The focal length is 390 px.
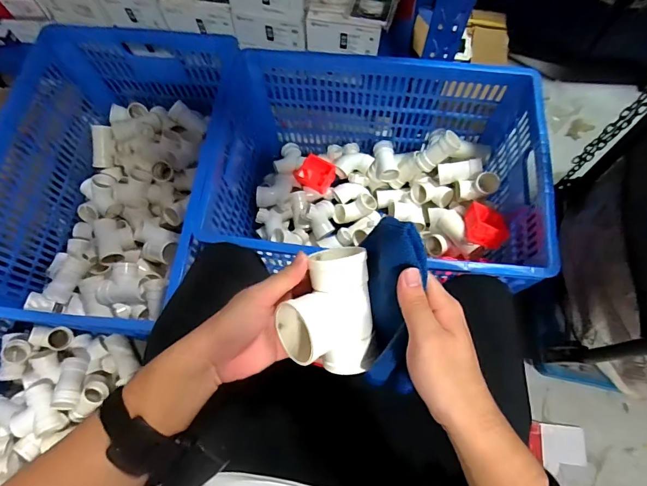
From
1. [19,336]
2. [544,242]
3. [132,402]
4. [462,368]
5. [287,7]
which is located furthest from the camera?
[19,336]

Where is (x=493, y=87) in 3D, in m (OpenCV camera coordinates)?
(0.367, -0.334, 0.842)

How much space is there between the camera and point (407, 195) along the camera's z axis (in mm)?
1060

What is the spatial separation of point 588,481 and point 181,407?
3.217 ft

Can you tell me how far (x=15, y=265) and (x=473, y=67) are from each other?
1.087 metres

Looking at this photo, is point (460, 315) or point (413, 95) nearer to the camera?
point (460, 315)

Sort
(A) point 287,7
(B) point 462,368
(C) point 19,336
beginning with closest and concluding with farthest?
(B) point 462,368 < (A) point 287,7 < (C) point 19,336

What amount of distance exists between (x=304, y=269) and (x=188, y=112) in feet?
2.782

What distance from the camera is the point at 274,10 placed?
2.893 feet

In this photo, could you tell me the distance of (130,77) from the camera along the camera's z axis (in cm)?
103.0

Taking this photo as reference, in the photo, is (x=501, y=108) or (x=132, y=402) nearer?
(x=132, y=402)

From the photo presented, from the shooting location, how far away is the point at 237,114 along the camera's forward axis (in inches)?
34.04

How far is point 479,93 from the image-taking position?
86.3 centimetres

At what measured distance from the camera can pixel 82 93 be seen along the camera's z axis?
998mm

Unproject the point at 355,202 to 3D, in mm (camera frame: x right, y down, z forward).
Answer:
(90, -113, 1085)

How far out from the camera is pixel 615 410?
935 mm

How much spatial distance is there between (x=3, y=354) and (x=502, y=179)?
125.3 centimetres

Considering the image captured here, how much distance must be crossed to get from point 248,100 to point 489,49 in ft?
2.420

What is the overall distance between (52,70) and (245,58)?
17.64 inches

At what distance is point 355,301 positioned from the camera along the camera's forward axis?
1.150 feet

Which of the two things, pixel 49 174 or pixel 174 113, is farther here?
pixel 174 113

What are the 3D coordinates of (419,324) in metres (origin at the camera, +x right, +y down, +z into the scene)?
(0.071, 0.060, 0.288)

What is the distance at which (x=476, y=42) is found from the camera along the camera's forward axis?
113.7 cm
